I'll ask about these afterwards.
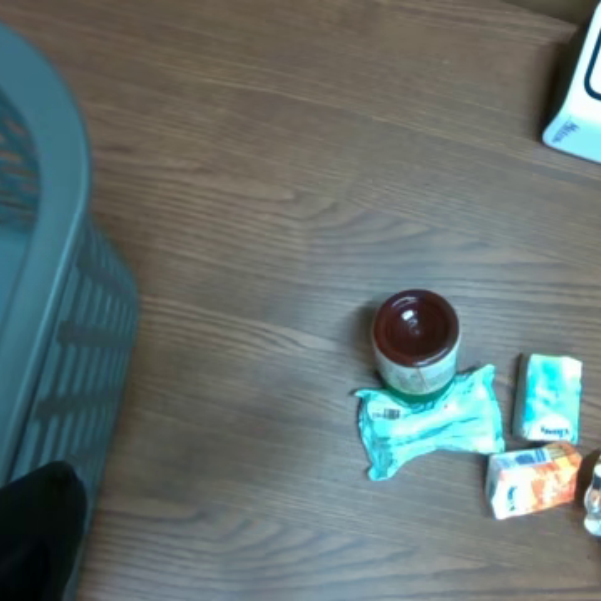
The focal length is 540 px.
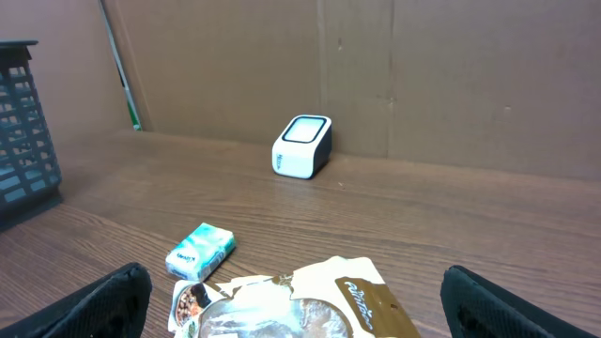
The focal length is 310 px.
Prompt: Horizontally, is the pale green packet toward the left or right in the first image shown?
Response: Right.

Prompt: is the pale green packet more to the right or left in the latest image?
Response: Left.

